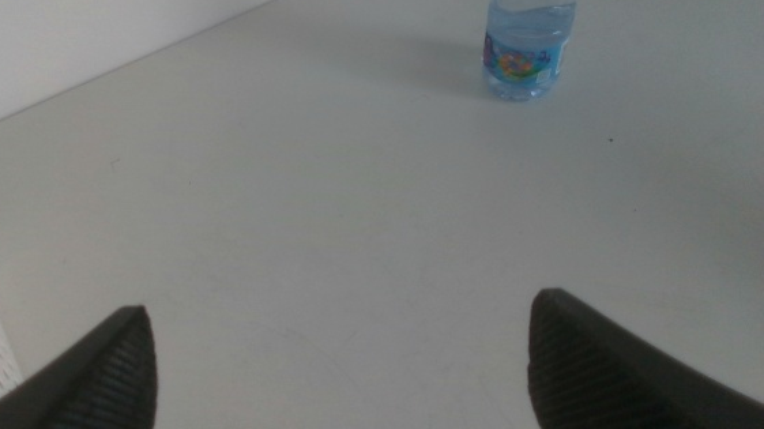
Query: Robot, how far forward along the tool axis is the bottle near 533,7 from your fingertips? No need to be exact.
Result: 360 mm forward.
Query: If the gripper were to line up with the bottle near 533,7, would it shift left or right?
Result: Right, no doubt.
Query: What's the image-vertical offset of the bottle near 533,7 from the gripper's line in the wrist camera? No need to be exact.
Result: 31 mm up in the tool frame.
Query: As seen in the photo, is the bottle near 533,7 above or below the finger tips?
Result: The bottle near 533,7 appears above the finger tips in the photo.
